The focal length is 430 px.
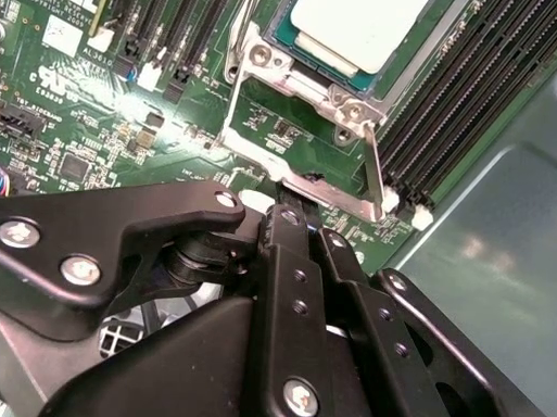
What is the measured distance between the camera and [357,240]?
0.741ft

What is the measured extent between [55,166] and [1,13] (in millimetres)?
65

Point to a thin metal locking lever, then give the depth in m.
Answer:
(374, 171), 0.190 m

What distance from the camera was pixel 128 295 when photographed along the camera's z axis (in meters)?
0.09

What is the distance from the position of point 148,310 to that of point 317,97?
4.48 inches

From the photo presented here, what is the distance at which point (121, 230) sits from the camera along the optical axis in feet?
0.27

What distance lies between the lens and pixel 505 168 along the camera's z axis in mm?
193

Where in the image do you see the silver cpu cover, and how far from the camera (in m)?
[350,104], 0.182 m

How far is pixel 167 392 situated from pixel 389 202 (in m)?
0.15

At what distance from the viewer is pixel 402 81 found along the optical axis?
18.5 centimetres

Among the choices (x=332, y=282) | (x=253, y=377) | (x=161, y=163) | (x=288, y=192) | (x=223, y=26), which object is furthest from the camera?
(x=161, y=163)

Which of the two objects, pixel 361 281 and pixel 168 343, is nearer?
pixel 168 343

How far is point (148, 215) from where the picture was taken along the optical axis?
0.09m

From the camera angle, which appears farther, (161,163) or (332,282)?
(161,163)

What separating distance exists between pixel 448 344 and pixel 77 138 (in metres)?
0.17

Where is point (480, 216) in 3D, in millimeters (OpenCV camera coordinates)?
(89, 4, 195)

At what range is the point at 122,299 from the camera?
0.301 ft

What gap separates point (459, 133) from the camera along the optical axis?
198mm

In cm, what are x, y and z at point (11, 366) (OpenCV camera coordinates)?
(-4.0, 2.4, 6.2)
